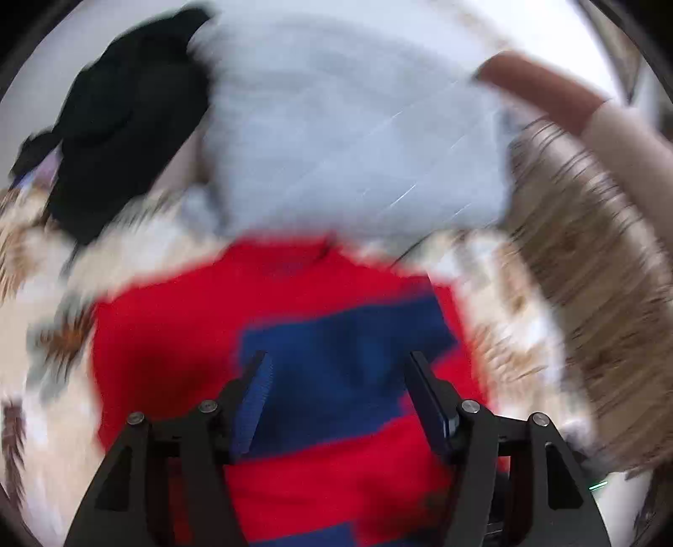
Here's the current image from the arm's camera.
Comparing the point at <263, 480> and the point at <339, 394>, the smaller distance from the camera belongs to the point at <263, 480>.
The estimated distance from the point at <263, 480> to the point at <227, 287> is 18.3 centimeters.
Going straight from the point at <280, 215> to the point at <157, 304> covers 15.8 centimeters.
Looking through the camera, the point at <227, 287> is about 24.4 centimeters away.
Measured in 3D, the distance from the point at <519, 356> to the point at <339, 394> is 29.8 centimeters.
